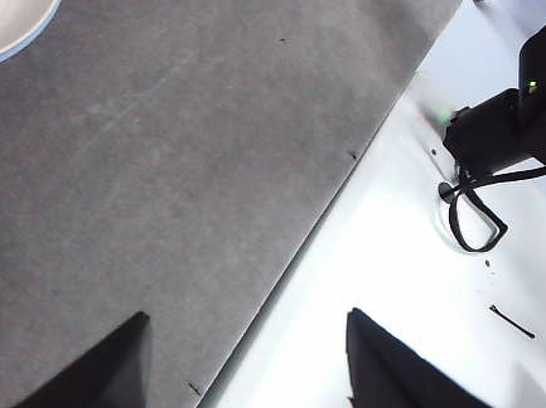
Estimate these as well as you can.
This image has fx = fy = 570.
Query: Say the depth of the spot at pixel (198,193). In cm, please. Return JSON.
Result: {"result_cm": 35.8}
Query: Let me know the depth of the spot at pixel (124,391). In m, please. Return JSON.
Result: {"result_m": 0.101}
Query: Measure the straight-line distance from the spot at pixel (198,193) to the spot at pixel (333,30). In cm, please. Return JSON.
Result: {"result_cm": 21.1}
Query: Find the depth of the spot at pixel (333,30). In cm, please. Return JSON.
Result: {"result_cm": 48.2}
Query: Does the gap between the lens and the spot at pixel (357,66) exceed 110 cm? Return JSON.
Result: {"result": false}
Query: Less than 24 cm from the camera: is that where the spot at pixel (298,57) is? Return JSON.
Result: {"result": false}
